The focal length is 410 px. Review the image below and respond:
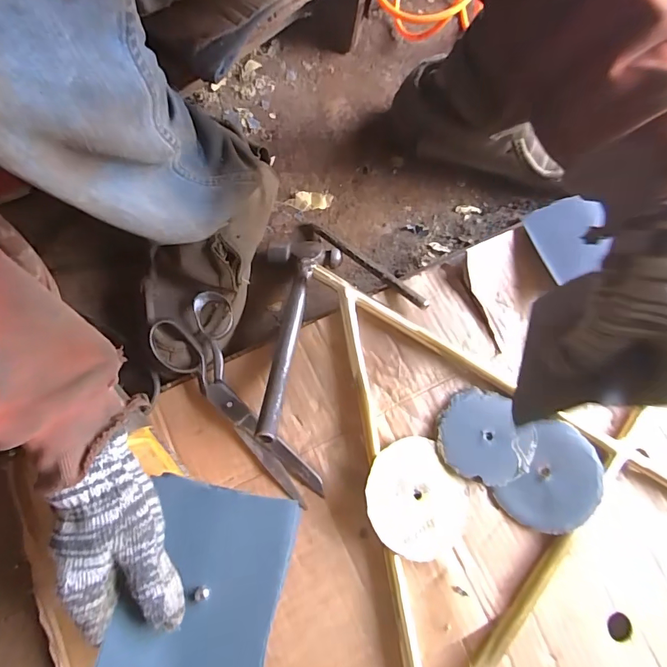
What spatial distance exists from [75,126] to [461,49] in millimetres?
395

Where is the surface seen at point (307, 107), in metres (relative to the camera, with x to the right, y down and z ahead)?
(-0.036, -0.317, 0.580)

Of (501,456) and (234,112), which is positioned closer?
(501,456)

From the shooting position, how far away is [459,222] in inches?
21.22

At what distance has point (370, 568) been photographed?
39.8 cm

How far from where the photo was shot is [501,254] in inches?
18.41

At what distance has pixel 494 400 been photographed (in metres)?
0.434

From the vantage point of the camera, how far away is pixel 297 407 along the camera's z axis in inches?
17.17

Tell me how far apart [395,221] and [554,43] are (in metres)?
0.286

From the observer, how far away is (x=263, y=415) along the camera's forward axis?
1.260ft

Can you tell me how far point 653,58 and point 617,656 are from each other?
1.594 feet

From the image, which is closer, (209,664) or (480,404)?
(209,664)

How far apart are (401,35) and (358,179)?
0.242 meters

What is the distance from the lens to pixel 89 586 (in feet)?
0.927

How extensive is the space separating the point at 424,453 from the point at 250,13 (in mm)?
473

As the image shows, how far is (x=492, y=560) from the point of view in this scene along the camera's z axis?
40.0 cm

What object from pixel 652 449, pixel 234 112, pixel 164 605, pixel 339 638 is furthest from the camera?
pixel 234 112

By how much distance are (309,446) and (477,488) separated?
17.4cm

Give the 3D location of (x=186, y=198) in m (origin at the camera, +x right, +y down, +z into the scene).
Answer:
(-0.127, -0.117, 0.357)

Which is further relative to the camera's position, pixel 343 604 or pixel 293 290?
pixel 293 290

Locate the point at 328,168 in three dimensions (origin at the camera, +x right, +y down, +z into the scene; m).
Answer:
(-0.006, -0.222, 0.558)

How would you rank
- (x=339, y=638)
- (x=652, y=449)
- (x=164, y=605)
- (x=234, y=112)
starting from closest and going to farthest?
(x=164, y=605)
(x=339, y=638)
(x=652, y=449)
(x=234, y=112)

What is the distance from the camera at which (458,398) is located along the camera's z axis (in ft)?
1.434
